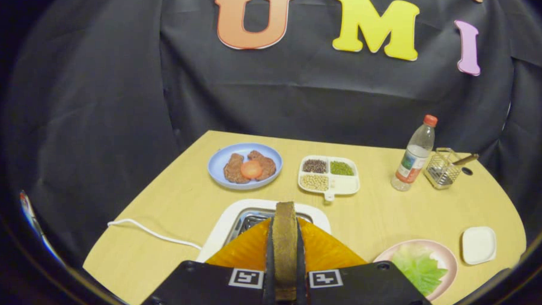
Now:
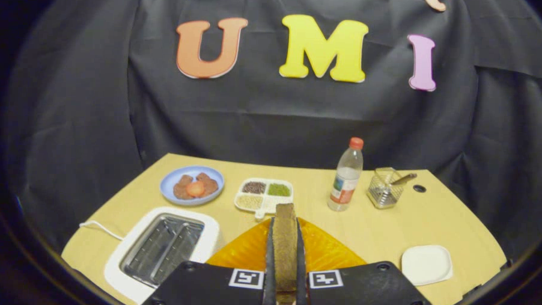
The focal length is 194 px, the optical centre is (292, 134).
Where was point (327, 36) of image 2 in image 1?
[380, 13]
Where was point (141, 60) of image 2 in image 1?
[175, 33]
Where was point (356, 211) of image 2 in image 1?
[418, 191]
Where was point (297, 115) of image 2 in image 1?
[353, 90]
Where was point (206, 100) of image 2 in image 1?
[253, 73]
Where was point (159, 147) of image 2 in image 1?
[198, 124]
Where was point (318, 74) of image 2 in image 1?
[373, 49]
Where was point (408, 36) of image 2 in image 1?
[455, 22]
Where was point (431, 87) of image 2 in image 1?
[476, 72]
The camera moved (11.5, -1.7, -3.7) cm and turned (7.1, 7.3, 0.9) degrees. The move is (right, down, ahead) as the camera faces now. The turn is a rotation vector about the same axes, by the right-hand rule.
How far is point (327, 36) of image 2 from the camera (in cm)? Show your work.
Same point in image 1: (380, 13)
Lens distortion: too large to triangulate
Depth ≈ 67.9 cm
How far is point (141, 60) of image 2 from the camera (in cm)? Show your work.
Same point in image 1: (175, 33)
Lens distortion: too large to triangulate
Depth ≈ 59.7 cm
